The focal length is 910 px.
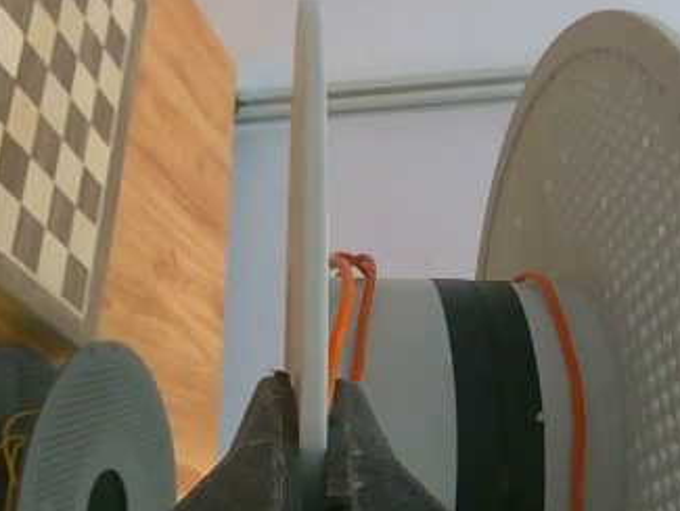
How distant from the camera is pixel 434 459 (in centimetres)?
17.0

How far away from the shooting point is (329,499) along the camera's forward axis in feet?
0.306

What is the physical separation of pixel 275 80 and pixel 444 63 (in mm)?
191

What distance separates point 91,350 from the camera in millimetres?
487

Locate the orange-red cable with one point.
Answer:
[578, 445]

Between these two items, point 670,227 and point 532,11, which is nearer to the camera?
point 670,227

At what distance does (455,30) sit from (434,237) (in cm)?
21.8

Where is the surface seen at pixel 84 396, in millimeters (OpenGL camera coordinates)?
(-136, -76, -478)

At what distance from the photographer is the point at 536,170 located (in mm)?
222

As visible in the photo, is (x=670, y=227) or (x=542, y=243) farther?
(x=542, y=243)

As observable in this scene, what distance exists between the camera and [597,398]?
0.173 m

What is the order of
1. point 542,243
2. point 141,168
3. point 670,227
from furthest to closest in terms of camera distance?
point 141,168, point 542,243, point 670,227

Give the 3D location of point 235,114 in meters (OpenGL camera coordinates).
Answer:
(-0.121, 0.163, -1.053)

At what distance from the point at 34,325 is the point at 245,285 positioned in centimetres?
46.8

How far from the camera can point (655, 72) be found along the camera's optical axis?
16.3 centimetres

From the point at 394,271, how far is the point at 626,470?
824mm

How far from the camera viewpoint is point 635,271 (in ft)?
0.551

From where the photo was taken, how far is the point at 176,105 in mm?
817
